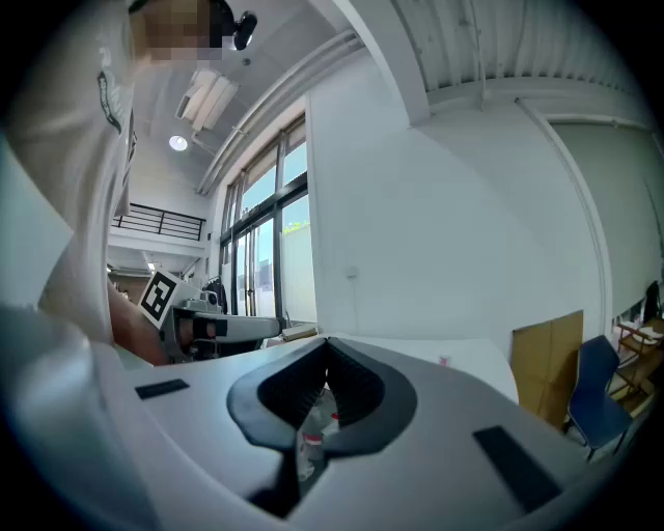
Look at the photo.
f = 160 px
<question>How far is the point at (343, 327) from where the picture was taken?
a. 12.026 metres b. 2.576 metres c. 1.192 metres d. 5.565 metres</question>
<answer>c</answer>
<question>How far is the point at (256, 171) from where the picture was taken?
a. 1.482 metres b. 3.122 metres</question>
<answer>b</answer>
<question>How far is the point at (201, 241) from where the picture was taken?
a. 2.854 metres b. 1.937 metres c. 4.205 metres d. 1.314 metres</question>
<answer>c</answer>
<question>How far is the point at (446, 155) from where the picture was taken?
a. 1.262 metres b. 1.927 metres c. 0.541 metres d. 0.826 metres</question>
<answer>d</answer>
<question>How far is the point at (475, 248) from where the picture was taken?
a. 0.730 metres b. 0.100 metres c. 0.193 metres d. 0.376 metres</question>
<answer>a</answer>
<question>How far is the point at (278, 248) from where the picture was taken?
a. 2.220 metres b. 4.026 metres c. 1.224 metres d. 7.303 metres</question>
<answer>a</answer>
